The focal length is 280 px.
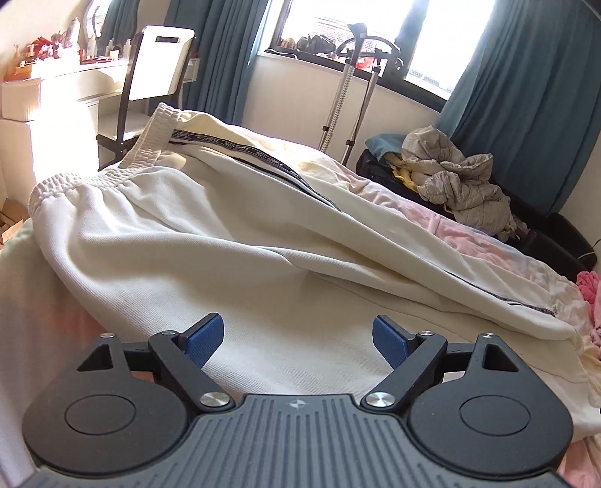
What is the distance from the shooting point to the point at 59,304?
17.3 cm

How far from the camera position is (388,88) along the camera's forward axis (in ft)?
4.803

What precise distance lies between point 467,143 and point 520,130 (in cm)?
42.3

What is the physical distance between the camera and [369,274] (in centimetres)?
30.6

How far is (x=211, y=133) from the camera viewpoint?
0.379 meters

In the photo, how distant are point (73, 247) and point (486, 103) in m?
1.894

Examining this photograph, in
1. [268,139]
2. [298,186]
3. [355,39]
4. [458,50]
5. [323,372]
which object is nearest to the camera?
[323,372]

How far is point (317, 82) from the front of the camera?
1466 mm

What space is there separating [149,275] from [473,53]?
186.6 centimetres

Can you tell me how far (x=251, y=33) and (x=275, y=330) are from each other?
5.592 feet

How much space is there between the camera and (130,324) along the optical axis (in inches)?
6.00

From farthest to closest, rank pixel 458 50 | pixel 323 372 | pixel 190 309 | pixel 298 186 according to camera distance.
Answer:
pixel 458 50
pixel 298 186
pixel 323 372
pixel 190 309

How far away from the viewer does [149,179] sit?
287 mm

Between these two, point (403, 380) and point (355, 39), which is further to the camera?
point (355, 39)

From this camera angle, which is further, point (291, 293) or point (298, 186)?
point (298, 186)

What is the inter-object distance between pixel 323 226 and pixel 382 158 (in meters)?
1.187

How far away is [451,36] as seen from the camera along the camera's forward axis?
3.955ft

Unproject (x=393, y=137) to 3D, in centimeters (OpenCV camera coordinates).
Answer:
(53.3, -63.8, 142.5)

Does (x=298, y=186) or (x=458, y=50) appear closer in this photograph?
(x=298, y=186)

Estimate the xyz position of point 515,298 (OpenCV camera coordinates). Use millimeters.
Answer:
(477, 104, 475)

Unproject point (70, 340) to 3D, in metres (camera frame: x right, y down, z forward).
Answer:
(-0.179, 0.070, 0.158)

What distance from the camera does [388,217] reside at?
0.482 meters

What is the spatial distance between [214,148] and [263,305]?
242mm
